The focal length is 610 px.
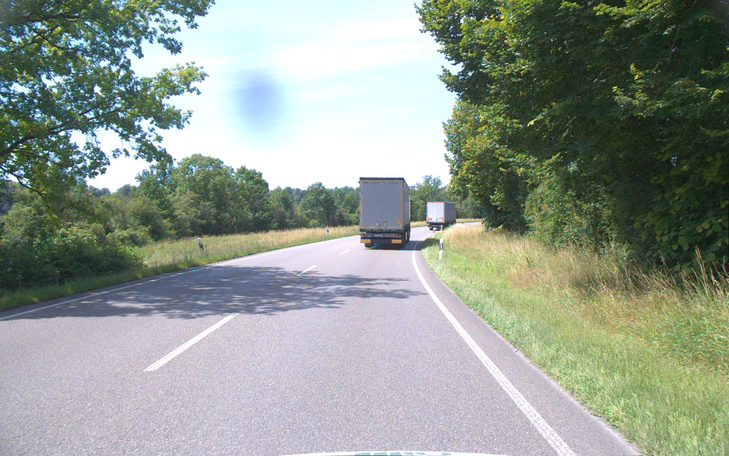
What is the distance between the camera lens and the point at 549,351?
6915 millimetres

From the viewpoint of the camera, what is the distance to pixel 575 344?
7.16 metres

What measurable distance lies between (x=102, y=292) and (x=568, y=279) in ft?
33.2

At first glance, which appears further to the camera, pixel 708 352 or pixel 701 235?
pixel 701 235

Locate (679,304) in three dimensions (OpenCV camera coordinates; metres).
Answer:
(4.09, 1.02, 8.11)

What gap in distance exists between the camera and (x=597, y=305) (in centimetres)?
1079

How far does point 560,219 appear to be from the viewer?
21.8 meters

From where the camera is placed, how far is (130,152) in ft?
66.1

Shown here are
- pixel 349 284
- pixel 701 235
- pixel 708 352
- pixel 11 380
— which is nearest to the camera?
pixel 11 380

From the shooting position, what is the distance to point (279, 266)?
21.9 m

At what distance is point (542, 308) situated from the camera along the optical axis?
35.1 ft

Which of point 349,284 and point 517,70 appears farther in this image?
point 349,284

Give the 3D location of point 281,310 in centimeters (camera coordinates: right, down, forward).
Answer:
(-157, 145, 1083)

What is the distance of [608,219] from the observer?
58.0ft

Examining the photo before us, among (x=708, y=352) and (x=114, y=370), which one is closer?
(x=114, y=370)

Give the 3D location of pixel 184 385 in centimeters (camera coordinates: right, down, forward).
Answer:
(-175, 144, 575)

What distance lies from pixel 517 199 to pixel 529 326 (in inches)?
923

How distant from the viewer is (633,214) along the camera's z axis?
15519 mm

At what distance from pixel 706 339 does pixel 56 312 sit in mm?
9910

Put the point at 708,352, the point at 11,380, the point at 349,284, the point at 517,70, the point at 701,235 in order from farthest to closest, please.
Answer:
the point at 349,284, the point at 701,235, the point at 517,70, the point at 708,352, the point at 11,380

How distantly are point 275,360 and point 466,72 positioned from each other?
8.29 meters

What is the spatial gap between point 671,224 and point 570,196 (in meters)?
8.79

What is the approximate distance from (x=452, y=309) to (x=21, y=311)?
299 inches
